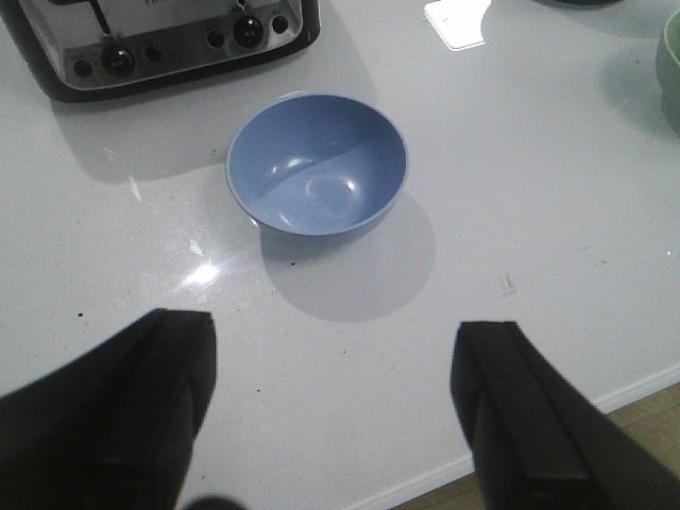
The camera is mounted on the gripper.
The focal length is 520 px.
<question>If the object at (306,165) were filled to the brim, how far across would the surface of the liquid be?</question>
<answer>125 mm</answer>
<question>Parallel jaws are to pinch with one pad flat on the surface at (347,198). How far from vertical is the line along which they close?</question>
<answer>2°</answer>
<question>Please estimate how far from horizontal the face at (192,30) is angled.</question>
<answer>68°</answer>
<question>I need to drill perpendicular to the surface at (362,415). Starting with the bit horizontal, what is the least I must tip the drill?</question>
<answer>90°</answer>
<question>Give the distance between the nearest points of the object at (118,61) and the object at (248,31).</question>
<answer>88 mm</answer>
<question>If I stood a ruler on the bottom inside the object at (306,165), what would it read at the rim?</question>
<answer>54 mm</answer>
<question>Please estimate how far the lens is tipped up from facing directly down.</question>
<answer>30°</answer>
